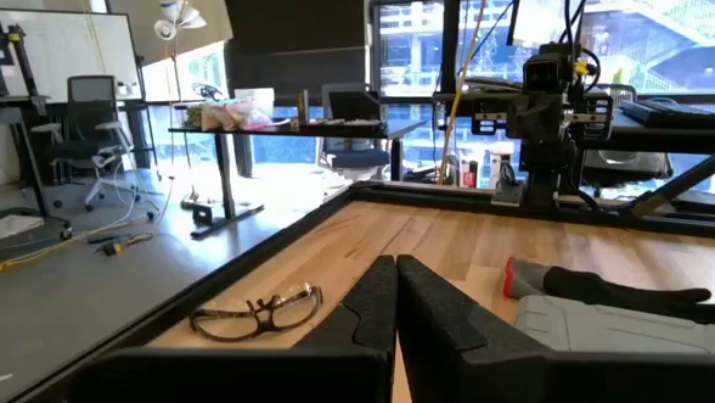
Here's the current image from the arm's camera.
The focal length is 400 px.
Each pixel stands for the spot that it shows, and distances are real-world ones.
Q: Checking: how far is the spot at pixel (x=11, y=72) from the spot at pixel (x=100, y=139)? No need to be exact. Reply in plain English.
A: ~0.8 metres
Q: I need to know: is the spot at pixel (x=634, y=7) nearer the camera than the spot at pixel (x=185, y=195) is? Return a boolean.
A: true
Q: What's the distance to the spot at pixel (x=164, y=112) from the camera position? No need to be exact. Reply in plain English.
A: It's about 3.8 metres away.
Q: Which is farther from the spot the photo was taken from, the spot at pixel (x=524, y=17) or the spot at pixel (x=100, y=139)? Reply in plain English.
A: My answer is the spot at pixel (x=100, y=139).
